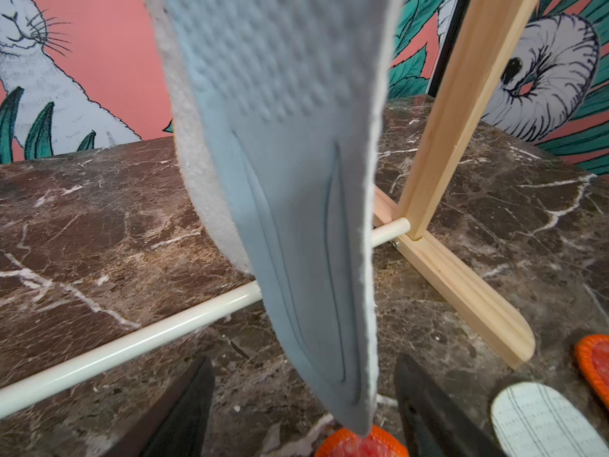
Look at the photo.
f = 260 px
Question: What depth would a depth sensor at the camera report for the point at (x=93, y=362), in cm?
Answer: 14.1 centimetres

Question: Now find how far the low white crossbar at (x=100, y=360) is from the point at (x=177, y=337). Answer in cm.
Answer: 3.9 centimetres

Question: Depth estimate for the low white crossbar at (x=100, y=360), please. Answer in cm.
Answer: 14.2 centimetres

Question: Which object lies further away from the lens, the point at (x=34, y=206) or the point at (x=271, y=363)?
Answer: the point at (x=34, y=206)

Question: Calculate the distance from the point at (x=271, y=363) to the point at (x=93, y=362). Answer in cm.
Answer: 9.9 centimetres

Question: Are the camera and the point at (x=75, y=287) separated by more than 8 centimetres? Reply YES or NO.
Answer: YES

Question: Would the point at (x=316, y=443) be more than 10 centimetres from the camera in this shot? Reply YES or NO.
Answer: YES

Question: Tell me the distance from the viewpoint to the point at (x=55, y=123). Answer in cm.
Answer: 33.2 centimetres

